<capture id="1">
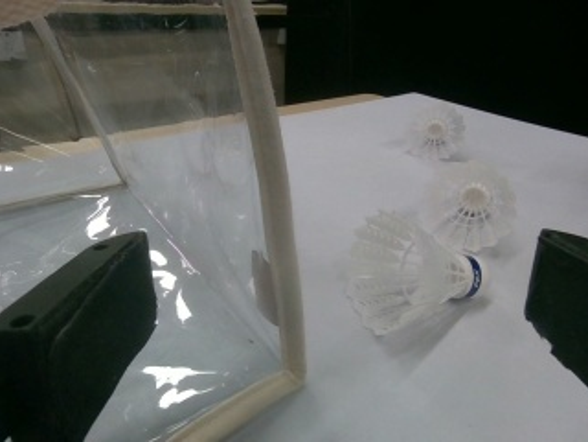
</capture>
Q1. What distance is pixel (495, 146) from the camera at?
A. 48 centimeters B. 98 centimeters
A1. A

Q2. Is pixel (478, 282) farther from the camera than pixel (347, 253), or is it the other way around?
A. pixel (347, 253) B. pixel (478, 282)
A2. A

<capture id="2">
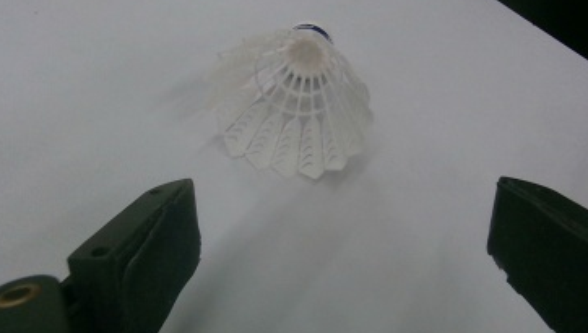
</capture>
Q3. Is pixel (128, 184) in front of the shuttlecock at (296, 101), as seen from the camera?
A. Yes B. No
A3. A

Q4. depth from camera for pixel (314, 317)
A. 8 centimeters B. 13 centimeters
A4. B

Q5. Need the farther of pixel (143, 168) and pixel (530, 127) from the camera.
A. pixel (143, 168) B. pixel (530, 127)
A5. B

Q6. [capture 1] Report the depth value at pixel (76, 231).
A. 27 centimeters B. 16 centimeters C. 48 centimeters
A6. A

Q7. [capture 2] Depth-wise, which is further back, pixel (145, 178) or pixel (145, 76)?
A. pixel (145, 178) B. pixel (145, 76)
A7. B

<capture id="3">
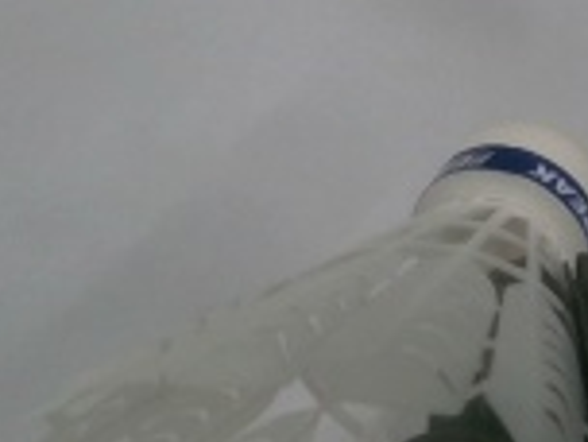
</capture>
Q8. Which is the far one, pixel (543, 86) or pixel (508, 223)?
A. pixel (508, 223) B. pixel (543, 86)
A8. B

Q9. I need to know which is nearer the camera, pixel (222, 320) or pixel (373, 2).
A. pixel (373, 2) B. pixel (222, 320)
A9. B

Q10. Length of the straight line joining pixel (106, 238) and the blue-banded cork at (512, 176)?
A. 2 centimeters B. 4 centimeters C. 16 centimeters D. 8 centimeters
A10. D

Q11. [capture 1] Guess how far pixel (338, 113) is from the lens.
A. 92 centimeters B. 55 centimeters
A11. B

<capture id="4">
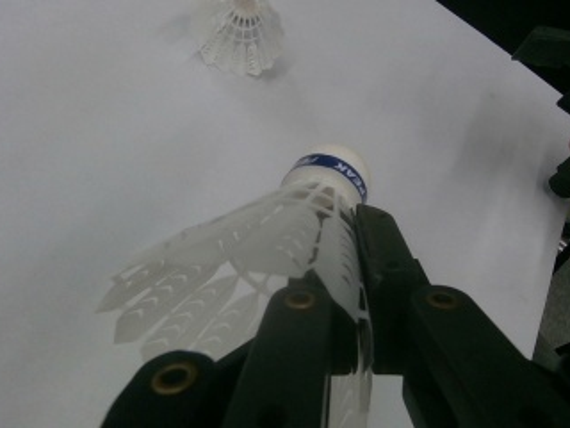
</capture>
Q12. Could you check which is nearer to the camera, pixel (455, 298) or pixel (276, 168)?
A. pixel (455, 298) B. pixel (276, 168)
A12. A

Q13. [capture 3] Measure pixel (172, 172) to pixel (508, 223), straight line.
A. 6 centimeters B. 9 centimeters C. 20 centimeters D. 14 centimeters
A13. B

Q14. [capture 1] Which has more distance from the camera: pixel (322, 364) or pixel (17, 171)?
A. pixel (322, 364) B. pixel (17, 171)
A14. B

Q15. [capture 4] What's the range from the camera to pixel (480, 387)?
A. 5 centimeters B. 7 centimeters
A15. A

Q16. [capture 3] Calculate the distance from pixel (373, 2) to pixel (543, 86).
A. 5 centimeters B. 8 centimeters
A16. A

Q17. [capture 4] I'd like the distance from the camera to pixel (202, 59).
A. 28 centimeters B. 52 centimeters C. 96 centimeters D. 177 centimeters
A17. A

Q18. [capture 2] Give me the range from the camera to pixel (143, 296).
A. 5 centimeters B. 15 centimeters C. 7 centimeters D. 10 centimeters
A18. C

